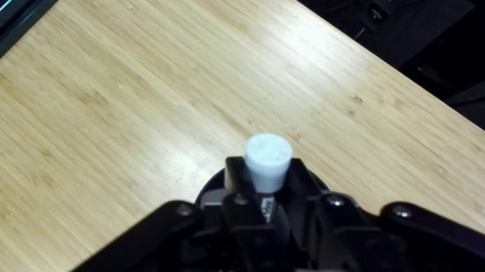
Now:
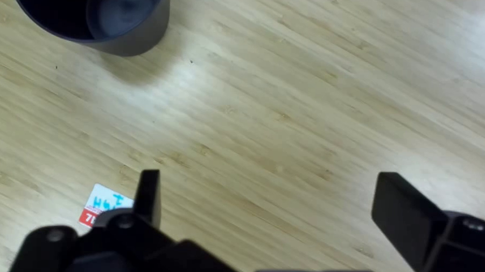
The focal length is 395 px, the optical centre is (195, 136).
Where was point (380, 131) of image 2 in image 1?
out of view
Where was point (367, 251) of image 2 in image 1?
out of view
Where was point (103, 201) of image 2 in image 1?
out of view
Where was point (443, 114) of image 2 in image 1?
out of view
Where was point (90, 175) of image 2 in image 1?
out of view
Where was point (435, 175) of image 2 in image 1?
out of view
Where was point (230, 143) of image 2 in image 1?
out of view
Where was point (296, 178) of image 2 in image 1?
out of view
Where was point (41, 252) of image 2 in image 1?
on the gripper
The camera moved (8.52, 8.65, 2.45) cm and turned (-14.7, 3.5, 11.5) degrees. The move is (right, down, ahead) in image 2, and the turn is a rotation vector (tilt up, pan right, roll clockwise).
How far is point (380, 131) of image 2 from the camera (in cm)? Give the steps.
In image 1: out of view, so can't triangulate
Depth by eye ≈ 32.3 cm
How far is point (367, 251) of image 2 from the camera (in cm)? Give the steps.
In image 1: out of view, so can't triangulate
Depth by eye ≈ 32.8 cm
